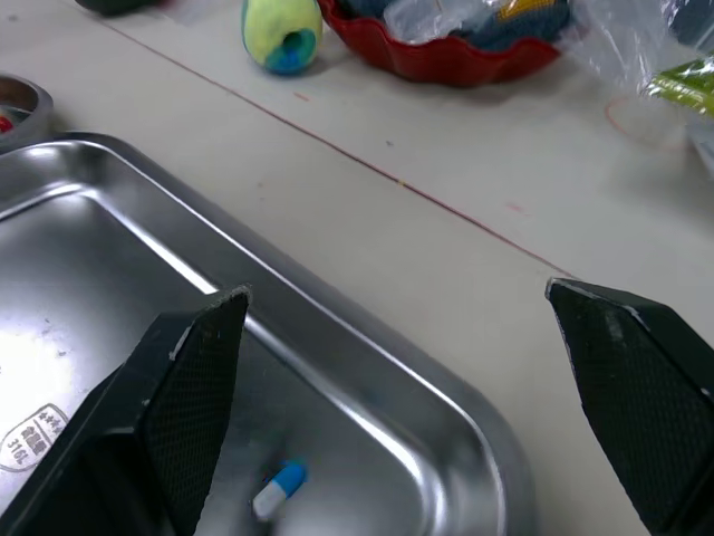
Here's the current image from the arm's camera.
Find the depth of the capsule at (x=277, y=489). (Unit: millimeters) 145mm
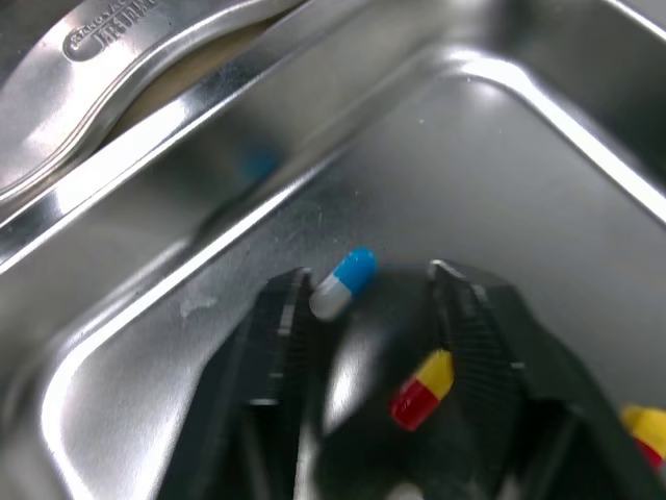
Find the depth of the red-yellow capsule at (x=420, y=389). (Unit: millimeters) 95mm
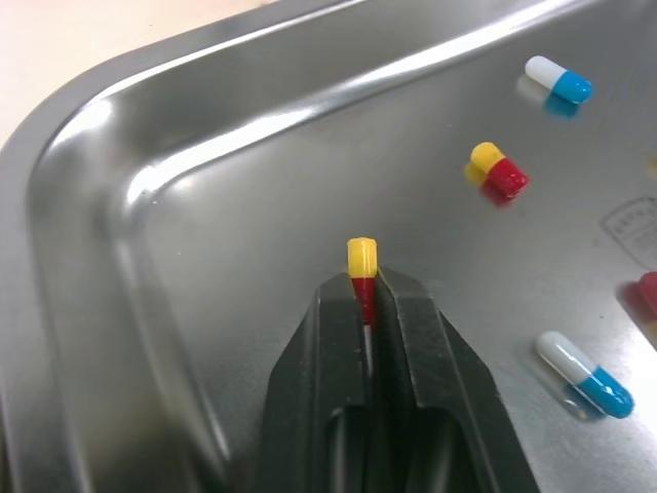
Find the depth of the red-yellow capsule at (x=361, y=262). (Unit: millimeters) 102mm
